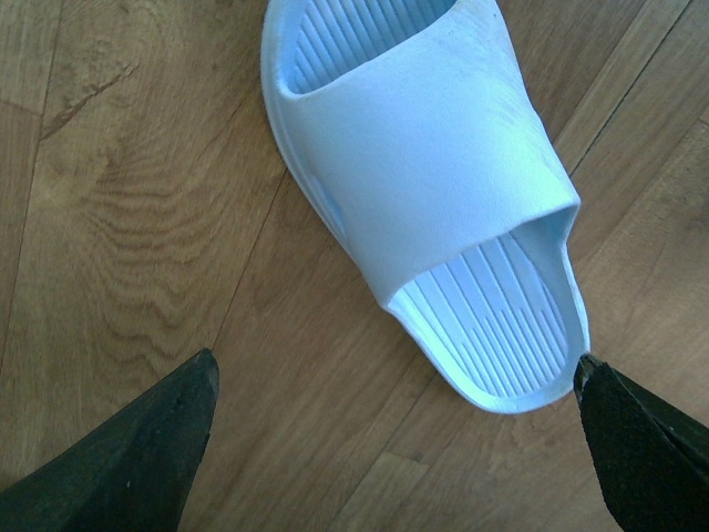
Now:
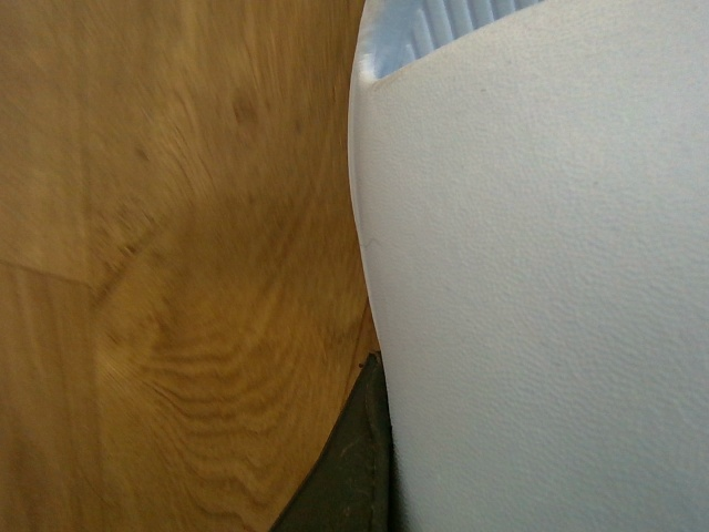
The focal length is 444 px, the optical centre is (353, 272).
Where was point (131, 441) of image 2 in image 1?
[54, 268]
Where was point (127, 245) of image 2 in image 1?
[91, 84]
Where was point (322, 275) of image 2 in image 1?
[260, 136]
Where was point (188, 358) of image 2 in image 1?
[130, 193]
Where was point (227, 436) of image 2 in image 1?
[153, 265]
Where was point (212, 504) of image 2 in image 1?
[125, 328]
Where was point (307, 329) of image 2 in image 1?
[240, 178]
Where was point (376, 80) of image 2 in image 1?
moved
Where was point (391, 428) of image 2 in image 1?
on the gripper
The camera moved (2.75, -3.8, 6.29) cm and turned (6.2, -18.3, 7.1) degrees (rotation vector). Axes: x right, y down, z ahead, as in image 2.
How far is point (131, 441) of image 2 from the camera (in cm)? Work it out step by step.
Same point in image 1: (54, 268)
Lens distortion: small
Without the rotation = (54, 268) rotated by (-6.2, 18.3, -7.1) degrees = (231, 338)
Shift in y = 338 - 441 = -103 px
Pixels from centre = 338 - 272 = 66 px
Depth = (focal length · move down - pixels from centre · move ahead) / shift = (444 · (-3.8) - 66 · 6.29) / (-103) = (-1687.2 - 415.14) / (-103) = -2102.34 / (-103) = 20.4 cm
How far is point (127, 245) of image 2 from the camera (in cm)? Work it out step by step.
Same point in image 1: (91, 84)
Lens distortion: small
Without the rotation = (91, 84) rotated by (-6.2, 18.3, -7.1) degrees = (247, 178)
Shift in x = 247 - 127 = 120 px
Pixels from centre = 247 - 353 = -106 px
Depth = (focal length · move right - pixels from centre · move ahead) / shift = (444 · 2.75 - (-106) · 6.29) / 120 = (1221 - (-666.74)) / 120 = 1887.74 / 120 = 15.7 cm
